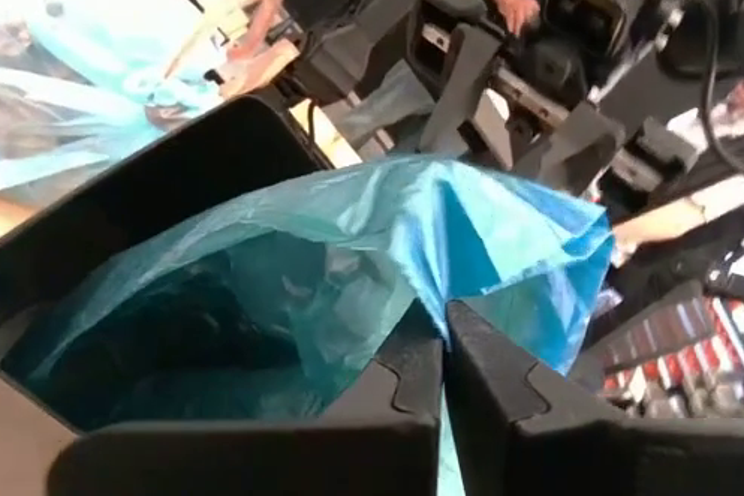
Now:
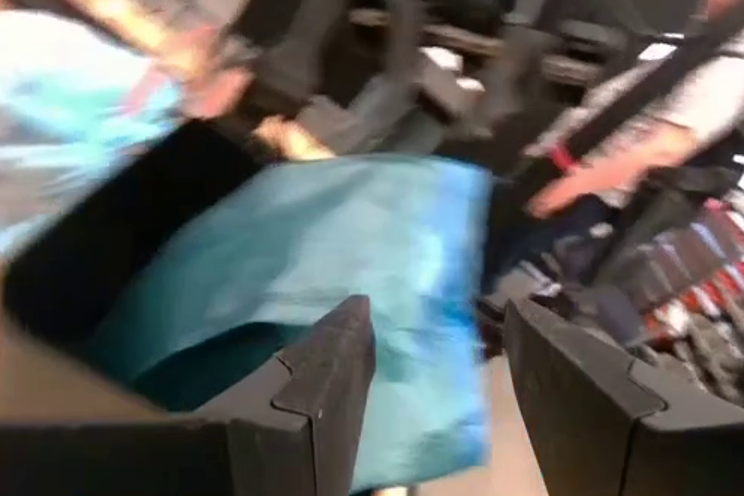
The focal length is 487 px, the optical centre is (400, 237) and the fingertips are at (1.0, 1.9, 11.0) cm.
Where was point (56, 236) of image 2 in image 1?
[70, 205]
